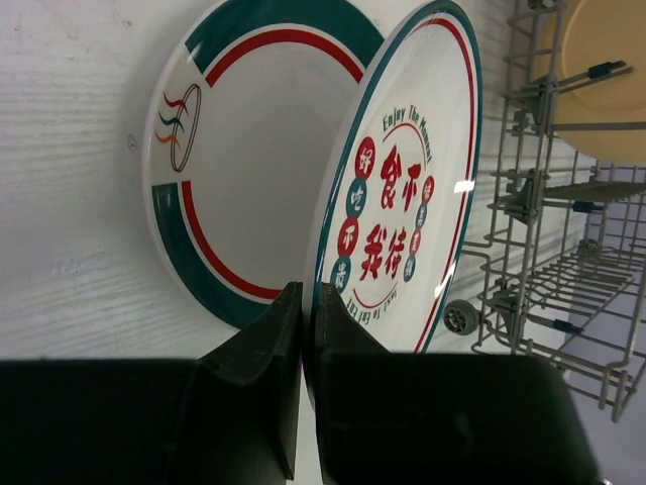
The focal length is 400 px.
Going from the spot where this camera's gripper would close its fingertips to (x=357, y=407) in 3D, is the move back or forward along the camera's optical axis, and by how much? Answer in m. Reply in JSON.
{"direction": "back", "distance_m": 0.115}

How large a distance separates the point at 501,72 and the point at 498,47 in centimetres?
2.2

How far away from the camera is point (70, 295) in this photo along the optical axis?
17.1 centimetres

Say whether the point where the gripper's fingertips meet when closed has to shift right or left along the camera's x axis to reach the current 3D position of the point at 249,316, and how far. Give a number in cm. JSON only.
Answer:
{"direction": "left", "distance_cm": 3.8}

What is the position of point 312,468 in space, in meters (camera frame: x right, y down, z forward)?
(-0.011, 0.177, 0.315)

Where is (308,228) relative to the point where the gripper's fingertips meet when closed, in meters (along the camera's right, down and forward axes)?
(-0.005, -0.028, 0.098)

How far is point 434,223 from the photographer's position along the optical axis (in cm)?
24.3

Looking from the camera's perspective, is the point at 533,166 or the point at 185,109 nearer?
the point at 185,109

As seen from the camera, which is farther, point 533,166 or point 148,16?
point 533,166

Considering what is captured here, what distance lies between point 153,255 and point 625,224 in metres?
0.82

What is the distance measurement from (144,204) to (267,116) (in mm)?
77

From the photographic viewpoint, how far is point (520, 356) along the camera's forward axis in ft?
0.11

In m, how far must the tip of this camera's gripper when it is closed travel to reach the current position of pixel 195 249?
0.08

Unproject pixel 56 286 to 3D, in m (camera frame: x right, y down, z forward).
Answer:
(-0.115, 0.017, 0.167)

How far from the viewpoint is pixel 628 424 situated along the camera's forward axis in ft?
2.62

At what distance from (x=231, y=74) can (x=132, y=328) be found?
13.3 centimetres

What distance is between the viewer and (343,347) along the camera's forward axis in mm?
85

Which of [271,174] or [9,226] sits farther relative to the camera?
[271,174]

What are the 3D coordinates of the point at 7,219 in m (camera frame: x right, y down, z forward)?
(-0.123, -0.011, 0.151)

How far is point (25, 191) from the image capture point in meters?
0.15

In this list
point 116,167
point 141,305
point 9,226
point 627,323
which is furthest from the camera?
point 627,323

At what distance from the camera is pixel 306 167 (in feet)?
0.77

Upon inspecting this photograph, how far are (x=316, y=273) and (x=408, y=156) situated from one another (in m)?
0.11

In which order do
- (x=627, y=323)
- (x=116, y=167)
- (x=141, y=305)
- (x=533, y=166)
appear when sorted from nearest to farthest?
(x=116, y=167), (x=141, y=305), (x=533, y=166), (x=627, y=323)

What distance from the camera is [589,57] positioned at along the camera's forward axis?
0.32 m

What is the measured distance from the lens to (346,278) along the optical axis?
0.17 m

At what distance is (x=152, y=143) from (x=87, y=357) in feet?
0.34
